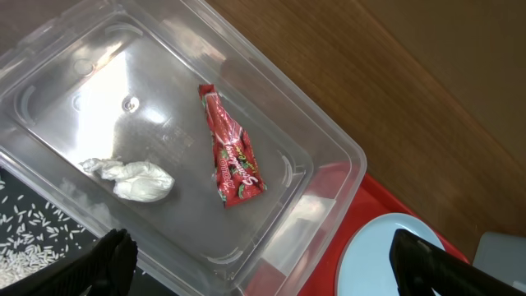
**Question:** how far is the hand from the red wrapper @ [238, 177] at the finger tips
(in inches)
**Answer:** 8.0 inches.

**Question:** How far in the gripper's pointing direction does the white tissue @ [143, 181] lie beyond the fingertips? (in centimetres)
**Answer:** 13.7 centimetres.

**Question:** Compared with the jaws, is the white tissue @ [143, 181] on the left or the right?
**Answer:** Left.

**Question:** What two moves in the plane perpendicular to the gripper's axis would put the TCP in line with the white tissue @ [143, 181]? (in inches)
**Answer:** 4.4 inches to the left, then 2.5 inches down.

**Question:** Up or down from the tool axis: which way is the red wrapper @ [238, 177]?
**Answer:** Down.

